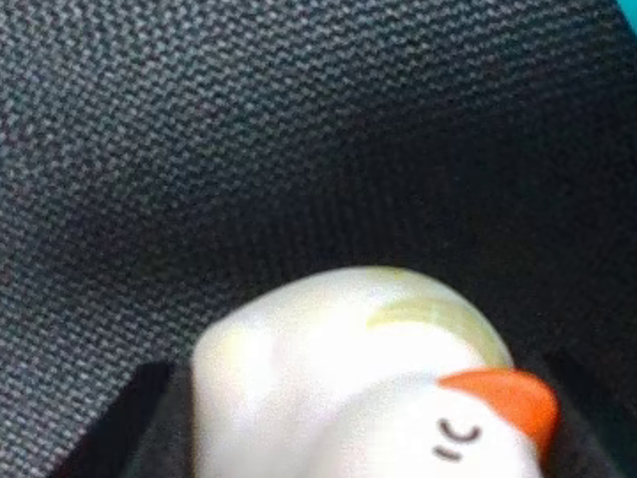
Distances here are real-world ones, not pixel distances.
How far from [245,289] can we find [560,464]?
54 millimetres

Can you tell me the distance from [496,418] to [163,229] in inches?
2.34

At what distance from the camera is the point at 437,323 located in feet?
0.361

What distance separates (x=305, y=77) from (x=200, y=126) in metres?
0.015

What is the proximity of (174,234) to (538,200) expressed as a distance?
4.9cm

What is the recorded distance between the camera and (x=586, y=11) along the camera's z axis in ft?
0.459

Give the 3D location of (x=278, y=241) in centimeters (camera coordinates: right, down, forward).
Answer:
(-0.5, 0.0, 14.4)

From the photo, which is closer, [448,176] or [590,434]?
[590,434]

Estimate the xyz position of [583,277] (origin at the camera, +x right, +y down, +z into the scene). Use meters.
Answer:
(0.036, 0.005, 0.146)

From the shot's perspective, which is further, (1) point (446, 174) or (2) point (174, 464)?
(1) point (446, 174)

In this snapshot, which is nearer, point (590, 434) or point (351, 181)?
point (590, 434)

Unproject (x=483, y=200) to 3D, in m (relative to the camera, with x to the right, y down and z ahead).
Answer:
(0.022, -0.005, 0.144)

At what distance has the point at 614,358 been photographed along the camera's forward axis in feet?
0.487

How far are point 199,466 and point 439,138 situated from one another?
0.055 metres

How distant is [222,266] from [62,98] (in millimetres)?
30

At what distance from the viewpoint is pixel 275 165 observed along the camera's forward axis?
0.142 metres

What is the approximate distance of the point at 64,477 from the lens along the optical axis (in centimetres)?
9.6

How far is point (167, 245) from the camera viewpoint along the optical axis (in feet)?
0.470

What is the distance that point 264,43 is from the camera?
0.139m

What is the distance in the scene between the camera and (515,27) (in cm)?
14.0

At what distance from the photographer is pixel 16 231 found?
0.467ft
